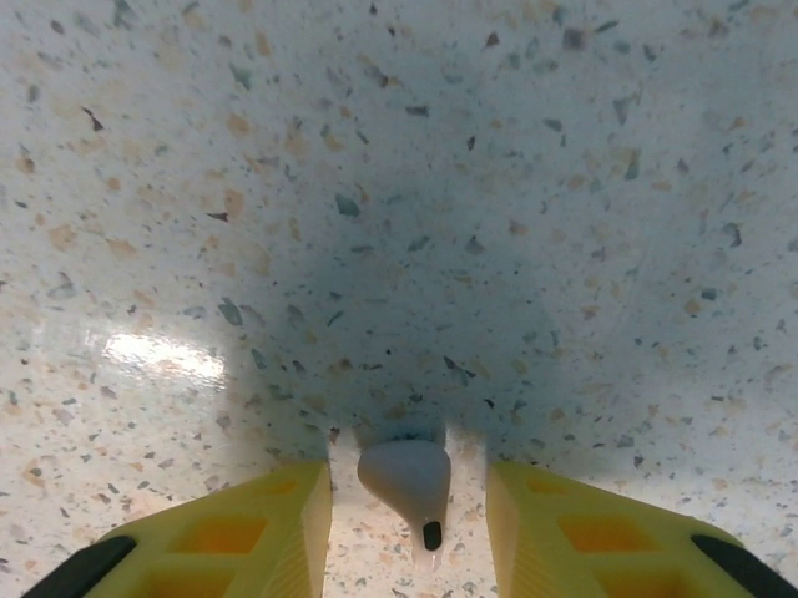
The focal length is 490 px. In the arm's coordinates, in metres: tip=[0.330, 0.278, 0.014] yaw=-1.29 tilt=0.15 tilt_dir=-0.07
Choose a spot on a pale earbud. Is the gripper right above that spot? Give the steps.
Pale earbud: pixel (405, 476)
Where the gripper would land: (408, 485)
Error right in the picture ~ -0.001 m
Error up in the picture ~ 0.007 m
Picture right, in the arm's axes = (cos(yaw), sin(yaw)) = (cos(-1.29), sin(-1.29)) = (0.277, -0.961)
Picture up, in the arm's axes = (-sin(yaw), cos(yaw)) = (0.961, 0.277)
Move = error right * picture right + error up * picture up = -0.001 * (0.277, -0.961) + 0.007 * (0.961, 0.277) = (0.006, 0.003) m
Goal = tip + move = (0.330, 0.278) + (0.006, 0.003) = (0.336, 0.281) m
Length of the move = sqrt(0.006**2 + 0.003**2) = 0.007 m
Lined up (within 0.02 m)? 0.007 < 0.02, so yes
